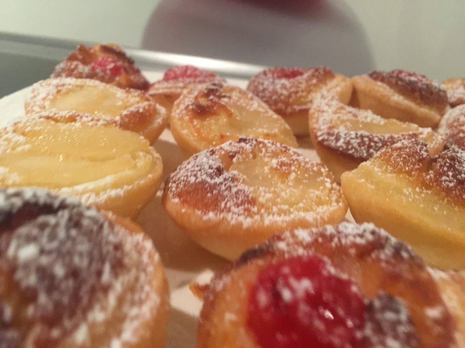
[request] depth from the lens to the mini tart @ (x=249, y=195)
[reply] 19.5 centimeters.
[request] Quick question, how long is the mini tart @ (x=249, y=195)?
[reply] 6.0 centimeters.
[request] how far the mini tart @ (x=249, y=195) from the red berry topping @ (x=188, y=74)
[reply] 10.8 centimeters.
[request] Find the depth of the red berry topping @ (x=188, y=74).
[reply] 28.3 centimeters.
